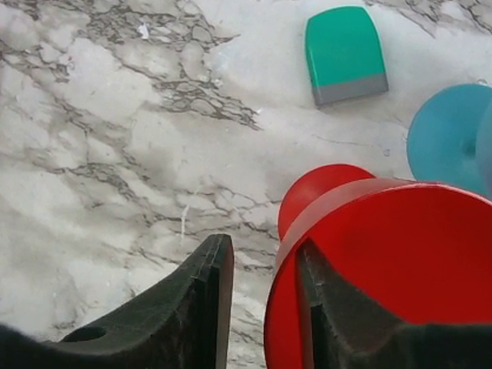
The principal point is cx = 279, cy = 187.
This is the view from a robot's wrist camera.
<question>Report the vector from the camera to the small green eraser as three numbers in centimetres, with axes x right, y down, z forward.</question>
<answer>[3.6, -8.2, 26.1]</answer>
